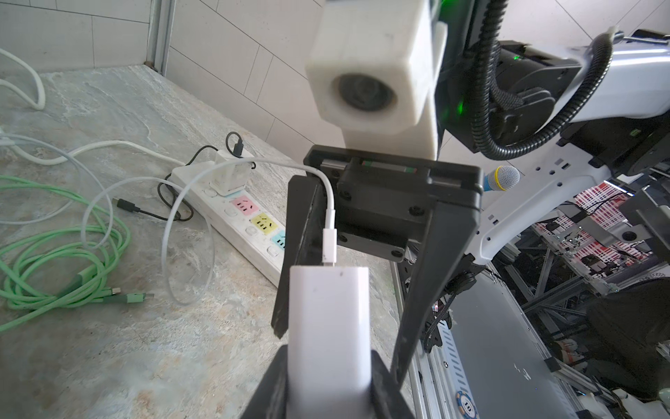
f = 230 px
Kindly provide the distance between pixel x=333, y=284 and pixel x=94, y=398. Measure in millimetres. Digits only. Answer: 239
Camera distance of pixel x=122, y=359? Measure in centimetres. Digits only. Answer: 20.8
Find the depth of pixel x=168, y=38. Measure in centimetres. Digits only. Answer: 58.0
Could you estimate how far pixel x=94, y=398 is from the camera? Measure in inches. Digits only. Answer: 7.2
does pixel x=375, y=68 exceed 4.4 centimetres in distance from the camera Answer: Yep
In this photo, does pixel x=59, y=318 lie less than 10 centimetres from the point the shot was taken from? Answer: Nope
